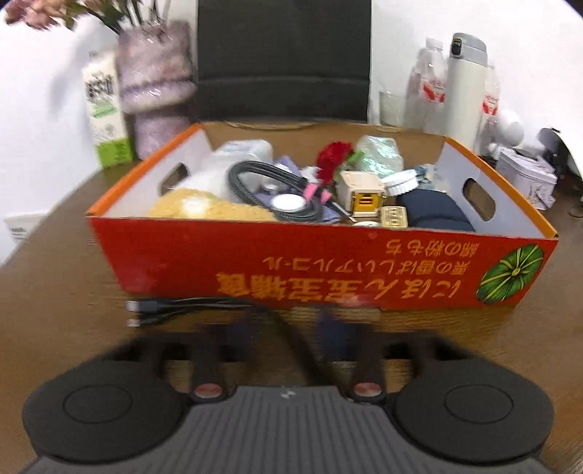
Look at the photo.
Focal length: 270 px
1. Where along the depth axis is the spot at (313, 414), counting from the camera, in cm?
5.1 centimetres.
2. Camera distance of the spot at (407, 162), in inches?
12.5 inches.
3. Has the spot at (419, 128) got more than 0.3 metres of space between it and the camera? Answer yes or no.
Yes.
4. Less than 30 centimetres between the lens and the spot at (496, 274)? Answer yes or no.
Yes.
